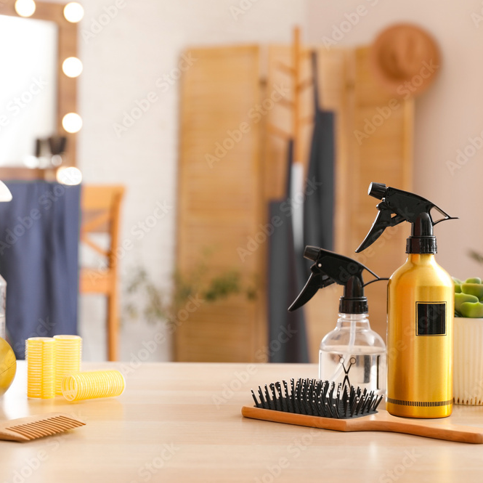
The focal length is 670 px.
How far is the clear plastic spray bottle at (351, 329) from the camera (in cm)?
69.1
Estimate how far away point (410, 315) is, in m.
0.646
